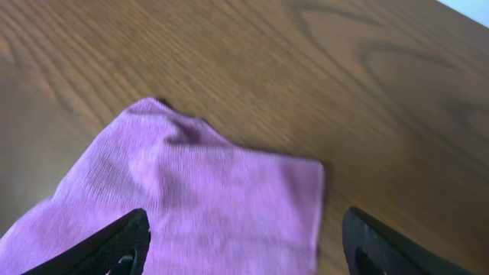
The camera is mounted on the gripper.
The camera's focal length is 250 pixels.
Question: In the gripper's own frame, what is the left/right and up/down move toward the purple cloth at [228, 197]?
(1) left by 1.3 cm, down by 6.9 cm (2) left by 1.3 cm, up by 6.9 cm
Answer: (1) left by 1.3 cm, down by 6.9 cm

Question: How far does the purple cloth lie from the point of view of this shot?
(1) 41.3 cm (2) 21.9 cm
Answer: (2) 21.9 cm

